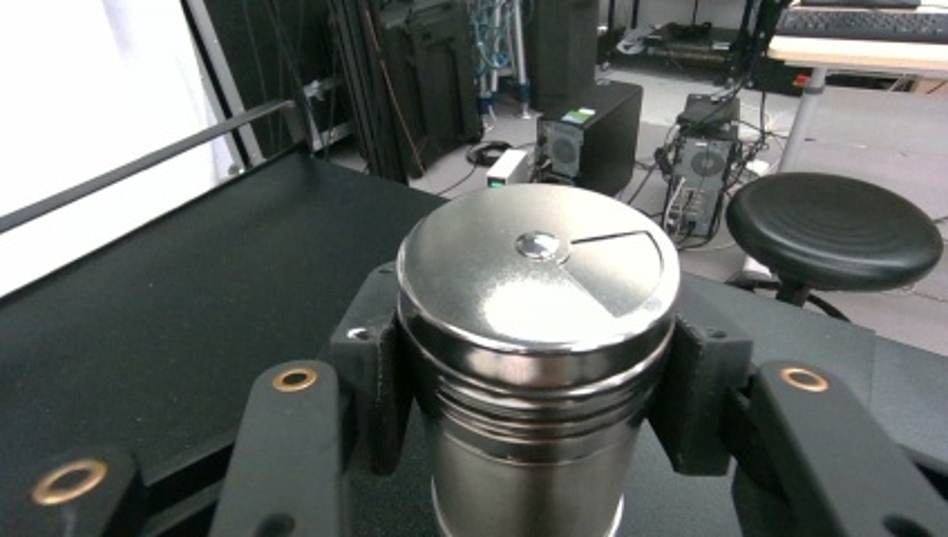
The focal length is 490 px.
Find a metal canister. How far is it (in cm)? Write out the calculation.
Position in the image: (537, 267)
Endpoints: (412, 360), (660, 360)
Size in the image = 660 - 412 = 248 px
Actual size: about 3.4 cm
Depth = focal length * actual size / size in the image = 490 * 3.4 / 248 = 6.7 cm
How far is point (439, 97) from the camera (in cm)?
184.6
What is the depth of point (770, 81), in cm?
227.1
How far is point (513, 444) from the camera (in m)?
0.06
